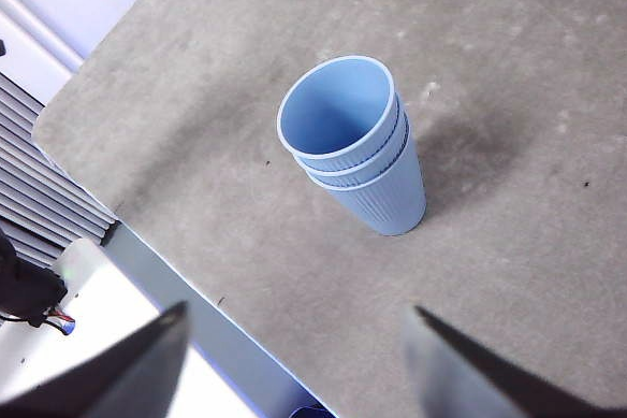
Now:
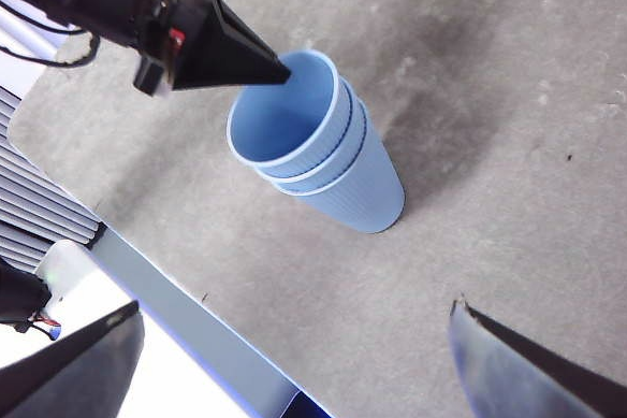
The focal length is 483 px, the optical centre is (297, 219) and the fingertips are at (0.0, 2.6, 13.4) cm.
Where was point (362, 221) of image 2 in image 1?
[384, 227]
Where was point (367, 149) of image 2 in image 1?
[405, 156]
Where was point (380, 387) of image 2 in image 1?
[393, 396]
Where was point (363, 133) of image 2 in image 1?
[403, 140]
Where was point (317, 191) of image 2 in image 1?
[352, 188]
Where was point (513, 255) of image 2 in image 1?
[529, 274]
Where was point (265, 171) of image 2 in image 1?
[308, 163]
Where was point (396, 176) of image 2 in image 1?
[422, 187]
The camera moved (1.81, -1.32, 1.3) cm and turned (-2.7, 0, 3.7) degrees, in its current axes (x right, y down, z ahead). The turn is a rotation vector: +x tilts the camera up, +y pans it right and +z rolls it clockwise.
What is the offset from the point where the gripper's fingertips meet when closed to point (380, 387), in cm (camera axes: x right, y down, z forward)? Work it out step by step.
In image 1: (393, 396)
Lens distortion: small
With the camera's turn undone = (393, 396) rotated by (2.7, 0, -3.7) degrees = (402, 364)
Parallax in y = 364 - 387 = -23 px
Pixels from centre = 364 - 219 = 145 px
Depth = (focal length * move down - pixels from centre * move ahead) / parallax = (483 * (-1.32) - 145 * 1.3) / (-23) = (-637.56 - 188.5) / (-23) = -826.06 / (-23) = 35.9 cm
Right of the camera = (x - centre x) * depth / focal length = (380 - 297) * 35.9 / 483 = 6.2 cm
Down from the camera = (y - centre y) * depth / focal length = (387 - 219) * 35.9 / 483 = 12.5 cm
Offset = (right, down, depth) - fingertips = (6.2, 12.5, 35.9) - (0.0, 2.6, 13.4) = (6.2, 9.9, 22.5) cm
Would closing now pinch that exact spot? no
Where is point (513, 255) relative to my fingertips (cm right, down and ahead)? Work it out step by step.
In image 1: (529, 274)
Lens distortion: small
With the camera's turn undone = (529, 274) rotated by (2.7, 0, -3.7) degrees = (531, 236)
Parallax in y = 236 - 255 = -19 px
Pixels from centre = 236 - 219 = 17 px
Depth = (focal length * move down - pixels from centre * move ahead) / parallax = (483 * (-1.32) - 17 * 1.3) / (-19) = (-637.56 - 22.1) / (-19) = -659.66 / (-19) = 34.7 cm
Right of the camera = (x - centre x) * depth / focal length = (513 - 297) * 34.7 / 483 = 15.5 cm
Down from the camera = (y - centre y) * depth / focal length = (255 - 219) * 34.7 / 483 = 2.6 cm
Offset = (right, down, depth) - fingertips = (15.5, 2.6, 34.7) - (0.0, 2.6, 13.4) = (15.5, 0.0, 21.3) cm
Would closing now pinch that exact spot? no
